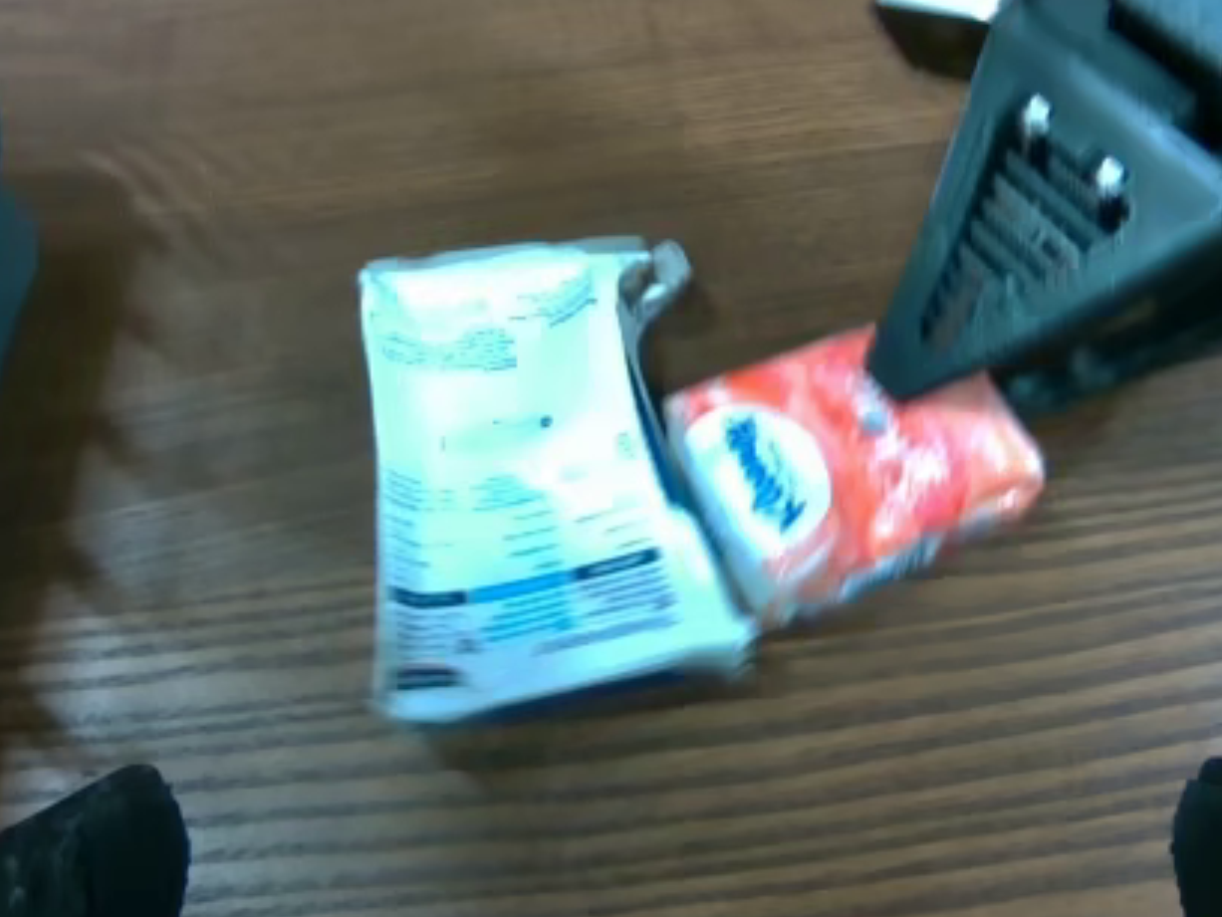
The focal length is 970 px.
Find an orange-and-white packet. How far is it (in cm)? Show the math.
Pixel: (847, 482)
Endpoints: (707, 520), (997, 393)
Size in pixels = sqrt((997 - 707)**2 + (520 - 393)**2) = 317 px
Physical size ~ 7.3 cm
Depth = focal length * physical size / size in pixels = 970 * 7.3 / 317 = 22.3 cm
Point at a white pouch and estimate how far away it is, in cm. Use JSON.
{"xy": [554, 595], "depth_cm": 20.3}
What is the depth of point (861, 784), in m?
0.209
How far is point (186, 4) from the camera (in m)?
0.339
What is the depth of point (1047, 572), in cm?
23.3
